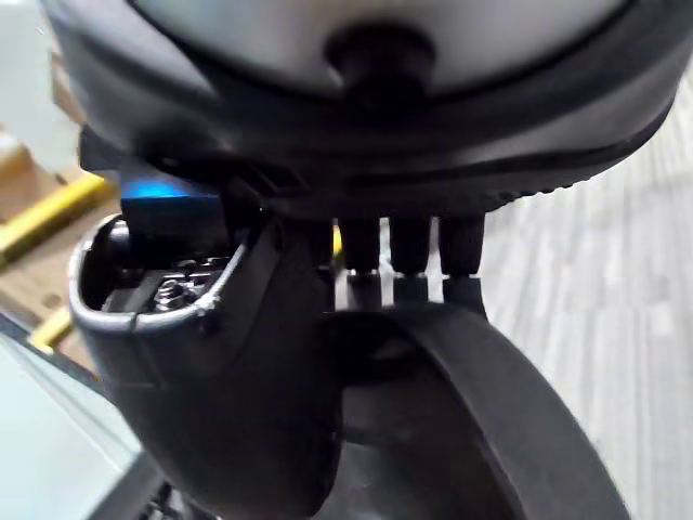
**Question:** What is the true 3D distance from the point at column 410, row 181 to the point at column 476, row 295?
Options: 68 mm | 149 mm
**Answer:** 68 mm

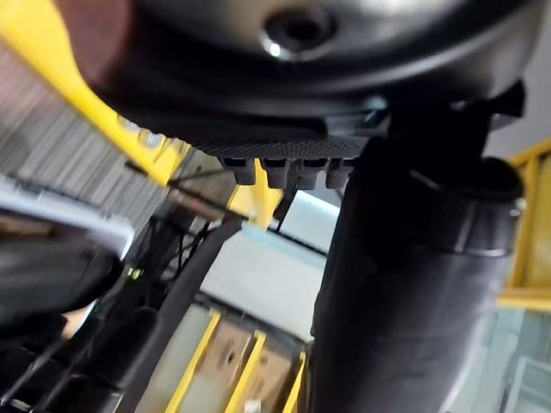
**Question:** What is the true 3D distance from the point at column 85, row 148 to the point at column 364, row 317?
Options: 1334 mm | 2554 mm
**Answer:** 1334 mm

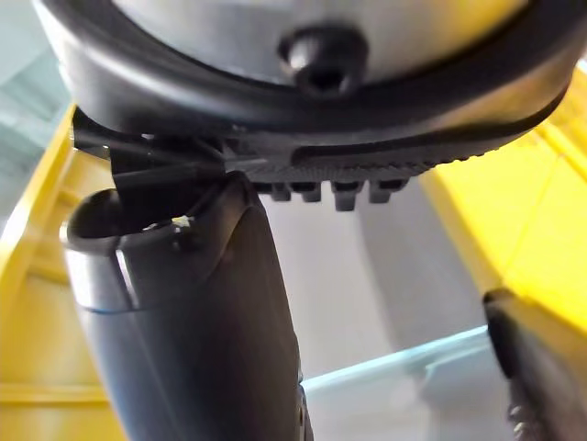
**Question:** What is the true 3D distance from the point at column 513, row 106 to the point at column 252, row 352?
Options: 13 mm | 44 mm | 24 mm | 81 mm
**Answer:** 81 mm

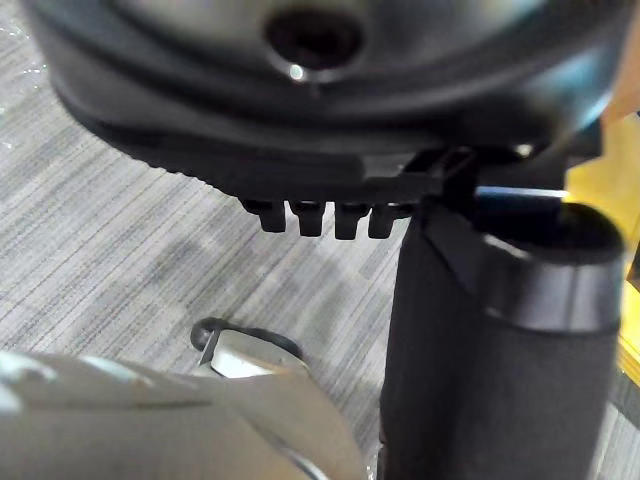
**Question:** What is the true 3D distance from the point at column 213, row 249 to the point at column 158, row 161?
Options: 2669 mm | 557 mm | 1219 mm | 5845 mm
**Answer:** 557 mm

